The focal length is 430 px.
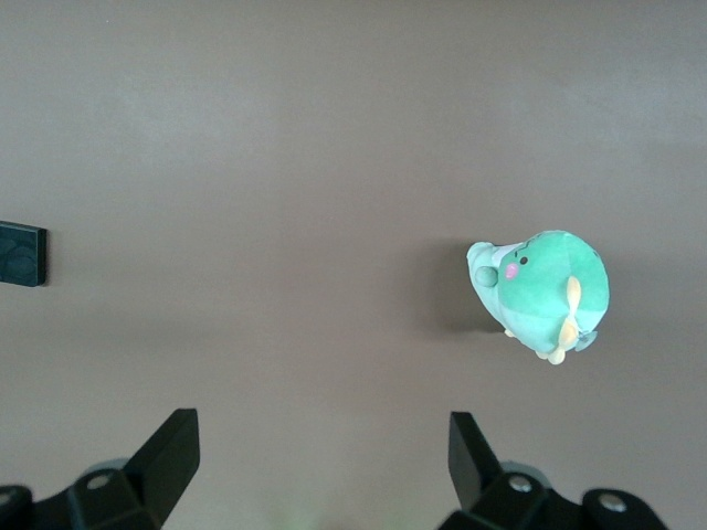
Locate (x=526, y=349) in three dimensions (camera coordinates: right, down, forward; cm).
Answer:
(23.8, 11.6, 59.7)

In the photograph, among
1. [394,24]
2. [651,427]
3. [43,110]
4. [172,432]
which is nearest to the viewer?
[172,432]

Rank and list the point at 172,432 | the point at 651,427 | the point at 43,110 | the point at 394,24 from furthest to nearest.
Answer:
the point at 651,427 → the point at 43,110 → the point at 394,24 → the point at 172,432

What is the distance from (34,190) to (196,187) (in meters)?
0.228

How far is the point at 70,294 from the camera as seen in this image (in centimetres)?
61.2

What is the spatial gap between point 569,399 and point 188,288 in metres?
0.566

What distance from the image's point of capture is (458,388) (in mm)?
614

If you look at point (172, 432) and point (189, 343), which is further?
point (189, 343)

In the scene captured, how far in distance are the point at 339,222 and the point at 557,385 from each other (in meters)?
0.386

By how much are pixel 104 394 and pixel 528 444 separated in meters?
0.642

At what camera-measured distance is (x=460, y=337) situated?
59.8 cm

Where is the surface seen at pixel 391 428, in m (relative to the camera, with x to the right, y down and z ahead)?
(0.052, 0.241, 0.634)

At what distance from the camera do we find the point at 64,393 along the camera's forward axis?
648 millimetres

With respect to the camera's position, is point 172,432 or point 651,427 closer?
point 172,432

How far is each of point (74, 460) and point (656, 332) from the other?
2.932 ft

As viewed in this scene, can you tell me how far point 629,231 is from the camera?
21.85 inches

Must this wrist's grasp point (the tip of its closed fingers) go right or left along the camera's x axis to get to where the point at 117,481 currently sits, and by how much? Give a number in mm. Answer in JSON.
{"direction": "left", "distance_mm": 49}

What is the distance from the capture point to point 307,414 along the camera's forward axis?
63.6cm

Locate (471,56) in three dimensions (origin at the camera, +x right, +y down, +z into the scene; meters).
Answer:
(0.140, -0.257, 0.519)

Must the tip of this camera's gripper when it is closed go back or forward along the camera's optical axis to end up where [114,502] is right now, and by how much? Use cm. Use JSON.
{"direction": "back", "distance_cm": 6.3}

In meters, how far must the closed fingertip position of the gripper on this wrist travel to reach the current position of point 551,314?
0.306

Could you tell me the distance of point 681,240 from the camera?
554mm

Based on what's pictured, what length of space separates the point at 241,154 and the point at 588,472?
67.8 cm

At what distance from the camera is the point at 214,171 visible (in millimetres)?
564

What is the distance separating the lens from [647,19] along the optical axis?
501mm

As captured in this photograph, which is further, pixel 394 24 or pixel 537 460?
pixel 537 460

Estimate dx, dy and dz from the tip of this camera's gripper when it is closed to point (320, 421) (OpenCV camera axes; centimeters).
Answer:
(-4.2, 17.1, 47.3)
